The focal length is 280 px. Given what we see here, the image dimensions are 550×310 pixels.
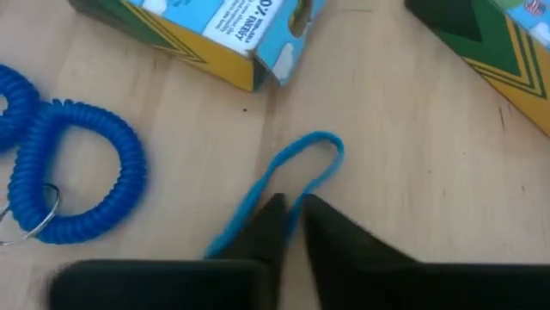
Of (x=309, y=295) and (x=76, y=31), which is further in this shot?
(x=76, y=31)

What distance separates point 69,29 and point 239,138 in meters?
0.09

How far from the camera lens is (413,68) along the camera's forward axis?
129 mm

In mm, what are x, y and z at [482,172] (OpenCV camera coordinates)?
(89, 7, 118)

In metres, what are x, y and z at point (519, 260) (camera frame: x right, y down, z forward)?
(0.098, 0.041, 0.110)

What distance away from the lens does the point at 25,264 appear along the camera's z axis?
0.10 m

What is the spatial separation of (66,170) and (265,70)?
3.46 inches

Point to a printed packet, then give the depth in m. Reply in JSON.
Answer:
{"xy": [232, 39], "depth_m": 0.098}

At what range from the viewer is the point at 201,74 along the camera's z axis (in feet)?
0.40

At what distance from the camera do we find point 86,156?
11.1 cm

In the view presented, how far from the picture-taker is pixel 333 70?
12.6 centimetres

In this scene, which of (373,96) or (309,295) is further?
(373,96)

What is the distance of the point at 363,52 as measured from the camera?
0.13 metres

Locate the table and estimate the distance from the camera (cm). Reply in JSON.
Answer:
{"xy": [404, 164], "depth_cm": 11.7}

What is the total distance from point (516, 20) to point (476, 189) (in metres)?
0.07

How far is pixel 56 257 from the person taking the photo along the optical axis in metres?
0.10

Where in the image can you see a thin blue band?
(292, 176)

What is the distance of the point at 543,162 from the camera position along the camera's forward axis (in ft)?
0.40

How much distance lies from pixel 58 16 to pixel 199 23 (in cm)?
7.7
